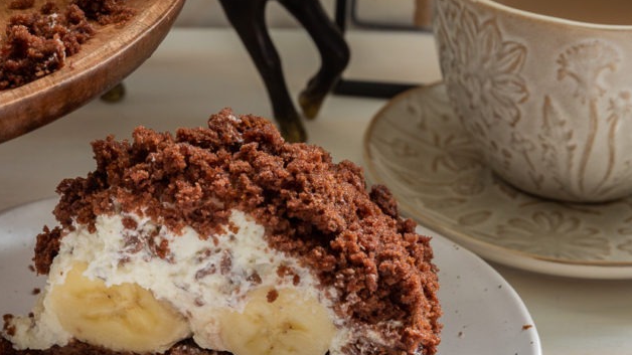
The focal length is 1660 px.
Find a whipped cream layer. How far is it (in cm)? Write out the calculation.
Position in the image: (190, 297)
Edge pixels: (48, 279), (398, 325)
Size in pixels = √((398 - 48)² + (325 - 279)²) = 353 px
True size ≈ 9.6 cm
Depth = focal length · true size / size in pixels = 1660 · 9.6 / 353 = 45.1 cm
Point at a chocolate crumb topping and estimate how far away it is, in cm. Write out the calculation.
Position in the image: (272, 198)
Edge pixels: (96, 155), (436, 270)
Size in pixels = √((436 - 96)² + (270 - 155)²) = 359 px
True size ≈ 9.6 cm
Depth = focal length · true size / size in pixels = 1660 · 9.6 / 359 = 44.4 cm
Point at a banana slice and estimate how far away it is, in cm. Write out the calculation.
Position in the image: (114, 314)
Edge pixels: (47, 294), (189, 335)
Size in pixels = √((189 - 47)² + (335 - 294)²) = 148 px
True size ≈ 4.1 cm
Depth = focal length · true size / size in pixels = 1660 · 4.1 / 148 = 46.0 cm
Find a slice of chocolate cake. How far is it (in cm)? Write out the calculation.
Position in the image: (237, 280)
Edge pixels: (39, 242), (438, 317)
Size in pixels = √((438 - 39)² + (317 - 242)²) = 406 px
True size ≈ 11.0 cm
Depth = focal length · true size / size in pixels = 1660 · 11.0 / 406 = 45.0 cm
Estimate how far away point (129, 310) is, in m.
0.462
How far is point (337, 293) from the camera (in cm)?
43.9
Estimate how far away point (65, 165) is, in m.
0.599
